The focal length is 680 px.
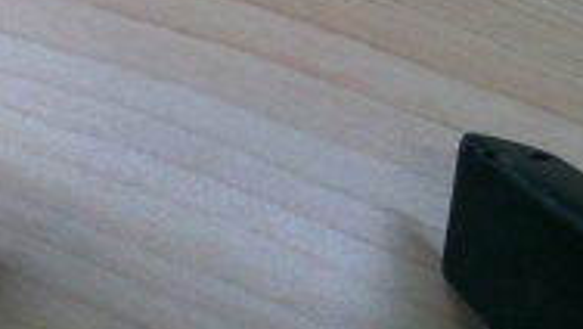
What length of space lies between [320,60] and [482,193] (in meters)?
0.047

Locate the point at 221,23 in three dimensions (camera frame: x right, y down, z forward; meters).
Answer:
(-0.013, -0.027, 0.126)

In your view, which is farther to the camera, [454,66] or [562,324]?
[454,66]

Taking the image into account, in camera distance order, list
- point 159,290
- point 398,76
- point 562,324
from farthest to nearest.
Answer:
point 398,76 → point 159,290 → point 562,324

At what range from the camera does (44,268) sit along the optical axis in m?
0.100

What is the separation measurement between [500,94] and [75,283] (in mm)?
81

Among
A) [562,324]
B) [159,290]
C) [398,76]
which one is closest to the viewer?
[562,324]

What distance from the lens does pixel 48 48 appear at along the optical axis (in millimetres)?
117

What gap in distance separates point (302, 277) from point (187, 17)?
0.053m

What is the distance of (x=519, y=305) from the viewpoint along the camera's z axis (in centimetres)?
8.4

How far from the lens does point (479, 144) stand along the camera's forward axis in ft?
0.300

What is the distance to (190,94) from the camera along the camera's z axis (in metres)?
0.118

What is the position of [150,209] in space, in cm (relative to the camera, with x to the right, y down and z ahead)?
(-2.3, 0.7, 10.7)

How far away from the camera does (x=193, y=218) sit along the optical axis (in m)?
0.108

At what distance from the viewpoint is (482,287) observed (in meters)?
0.092

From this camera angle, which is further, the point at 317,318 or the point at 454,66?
the point at 454,66

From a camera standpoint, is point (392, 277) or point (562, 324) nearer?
point (562, 324)

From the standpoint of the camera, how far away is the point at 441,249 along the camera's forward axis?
114mm

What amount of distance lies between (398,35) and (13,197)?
7.6cm

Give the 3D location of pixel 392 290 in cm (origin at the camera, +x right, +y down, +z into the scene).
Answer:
(1.5, 1.9, 11.0)

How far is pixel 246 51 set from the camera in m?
0.124

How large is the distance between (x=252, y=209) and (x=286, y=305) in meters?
0.016

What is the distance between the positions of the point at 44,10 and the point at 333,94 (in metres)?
0.056
